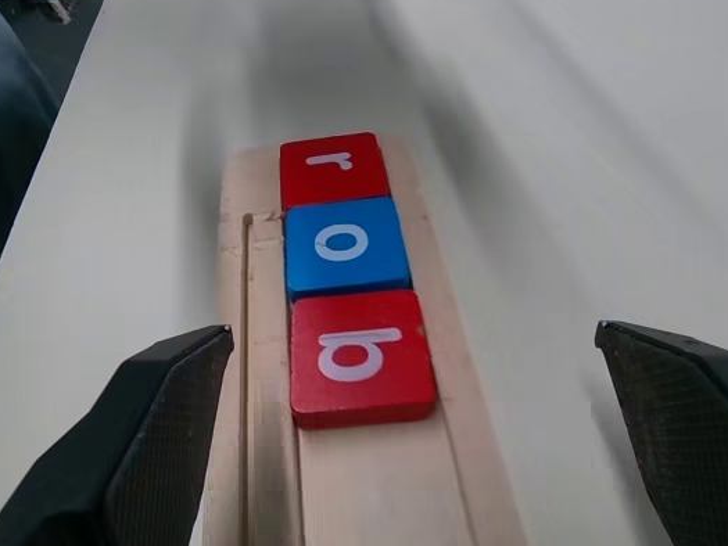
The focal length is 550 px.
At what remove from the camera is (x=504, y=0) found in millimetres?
252

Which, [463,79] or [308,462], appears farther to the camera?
[463,79]

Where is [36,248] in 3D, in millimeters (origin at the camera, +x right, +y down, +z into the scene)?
(-103, -8, 171)

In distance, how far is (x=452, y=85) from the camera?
0.213 m

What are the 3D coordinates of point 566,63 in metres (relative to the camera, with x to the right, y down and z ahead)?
(0.080, -0.083, 0.219)

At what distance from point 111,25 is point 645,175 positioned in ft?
0.777

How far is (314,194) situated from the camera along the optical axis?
0.161m

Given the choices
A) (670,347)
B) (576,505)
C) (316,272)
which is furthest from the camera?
(316,272)

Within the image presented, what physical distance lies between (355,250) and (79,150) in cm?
12.1

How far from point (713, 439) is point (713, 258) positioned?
0.337ft

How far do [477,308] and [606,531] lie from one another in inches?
2.38

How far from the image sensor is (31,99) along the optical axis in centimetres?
43.1

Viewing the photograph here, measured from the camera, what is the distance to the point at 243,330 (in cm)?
14.0

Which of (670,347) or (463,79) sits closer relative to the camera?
(670,347)

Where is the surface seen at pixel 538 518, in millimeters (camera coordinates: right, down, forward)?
(37, 52, 113)

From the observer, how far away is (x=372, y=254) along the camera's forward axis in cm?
14.5

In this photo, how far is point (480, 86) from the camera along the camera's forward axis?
0.211 meters

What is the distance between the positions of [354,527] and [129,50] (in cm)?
22.3

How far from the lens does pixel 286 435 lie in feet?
0.398

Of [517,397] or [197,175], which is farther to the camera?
[197,175]

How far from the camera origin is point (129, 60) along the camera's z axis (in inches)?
9.28

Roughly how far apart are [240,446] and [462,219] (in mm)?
93

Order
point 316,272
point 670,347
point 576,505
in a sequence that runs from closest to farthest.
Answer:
point 670,347, point 576,505, point 316,272
